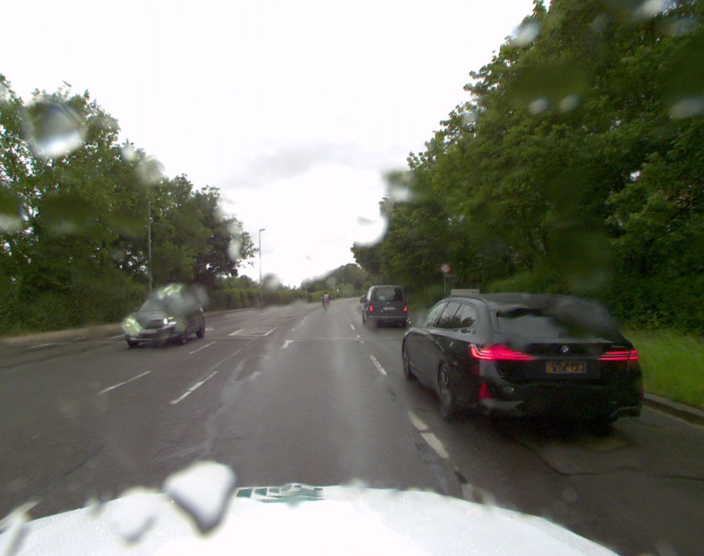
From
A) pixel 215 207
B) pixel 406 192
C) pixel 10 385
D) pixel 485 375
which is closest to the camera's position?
pixel 485 375

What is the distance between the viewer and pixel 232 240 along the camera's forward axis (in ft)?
187

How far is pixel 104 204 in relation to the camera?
2469 cm

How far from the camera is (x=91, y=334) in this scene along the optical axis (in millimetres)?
21533

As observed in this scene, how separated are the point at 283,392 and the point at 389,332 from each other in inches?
477

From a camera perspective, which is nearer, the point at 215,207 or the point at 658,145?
the point at 658,145

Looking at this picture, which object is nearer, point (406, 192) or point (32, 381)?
point (32, 381)

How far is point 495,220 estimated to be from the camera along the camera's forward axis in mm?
18016

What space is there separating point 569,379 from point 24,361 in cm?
1279

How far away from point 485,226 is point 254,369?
1108 cm

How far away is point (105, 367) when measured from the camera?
1058 cm

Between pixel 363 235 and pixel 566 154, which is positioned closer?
pixel 566 154

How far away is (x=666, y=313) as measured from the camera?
1594cm

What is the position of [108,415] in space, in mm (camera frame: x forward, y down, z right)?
(6277, 1733, -3125)

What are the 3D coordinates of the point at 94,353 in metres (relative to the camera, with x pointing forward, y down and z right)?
(13.60, 2.06, -7.19)

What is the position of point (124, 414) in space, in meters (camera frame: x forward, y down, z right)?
(6.29, 1.72, -2.91)

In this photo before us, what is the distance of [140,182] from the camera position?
89.7 feet

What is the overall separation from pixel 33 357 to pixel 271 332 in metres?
8.39

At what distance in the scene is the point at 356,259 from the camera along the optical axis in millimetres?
75210

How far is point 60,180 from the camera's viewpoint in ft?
71.5

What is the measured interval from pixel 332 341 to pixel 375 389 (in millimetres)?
8109

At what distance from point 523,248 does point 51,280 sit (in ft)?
82.6

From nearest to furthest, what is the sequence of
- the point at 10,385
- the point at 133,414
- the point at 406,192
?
the point at 133,414 → the point at 10,385 → the point at 406,192
